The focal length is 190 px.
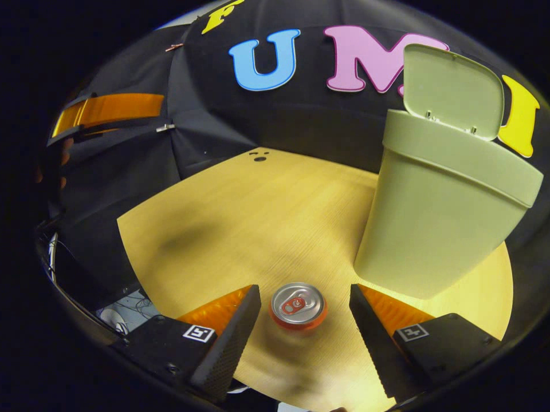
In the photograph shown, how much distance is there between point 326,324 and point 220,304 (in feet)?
0.641

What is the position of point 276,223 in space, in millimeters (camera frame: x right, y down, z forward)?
(3, 45, 422)

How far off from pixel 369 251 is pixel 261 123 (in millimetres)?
704

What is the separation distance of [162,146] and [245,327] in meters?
0.941

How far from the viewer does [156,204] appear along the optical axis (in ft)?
1.797

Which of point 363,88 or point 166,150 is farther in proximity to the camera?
point 166,150

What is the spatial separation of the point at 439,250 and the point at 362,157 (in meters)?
0.494

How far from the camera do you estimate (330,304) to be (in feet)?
0.791

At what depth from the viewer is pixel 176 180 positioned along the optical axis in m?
0.894

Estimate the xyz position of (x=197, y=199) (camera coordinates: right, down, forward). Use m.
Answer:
(-0.245, -0.025, 0.543)

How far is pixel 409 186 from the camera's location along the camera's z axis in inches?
5.66

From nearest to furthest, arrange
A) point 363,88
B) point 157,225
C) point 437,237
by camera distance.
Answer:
point 437,237 < point 363,88 < point 157,225

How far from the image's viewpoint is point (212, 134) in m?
0.837

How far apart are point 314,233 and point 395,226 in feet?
0.698

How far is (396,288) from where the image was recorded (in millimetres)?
228

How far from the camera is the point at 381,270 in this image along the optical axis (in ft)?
0.758

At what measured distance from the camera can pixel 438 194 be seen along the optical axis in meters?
0.125

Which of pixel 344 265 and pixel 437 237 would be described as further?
pixel 344 265

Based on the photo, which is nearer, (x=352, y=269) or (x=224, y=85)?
(x=352, y=269)

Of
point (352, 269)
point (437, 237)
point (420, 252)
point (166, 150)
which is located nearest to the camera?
point (437, 237)

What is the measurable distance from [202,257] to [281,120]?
1.951 feet

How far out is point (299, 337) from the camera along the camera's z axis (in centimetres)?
20.0

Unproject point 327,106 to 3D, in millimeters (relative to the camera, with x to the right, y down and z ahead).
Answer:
(150, -358, 480)
